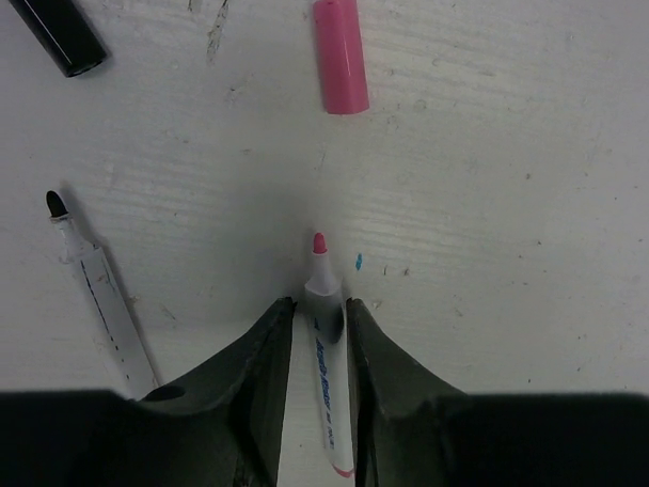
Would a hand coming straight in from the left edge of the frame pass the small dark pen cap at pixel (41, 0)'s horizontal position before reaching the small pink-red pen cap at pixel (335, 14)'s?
yes
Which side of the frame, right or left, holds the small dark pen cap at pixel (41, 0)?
left
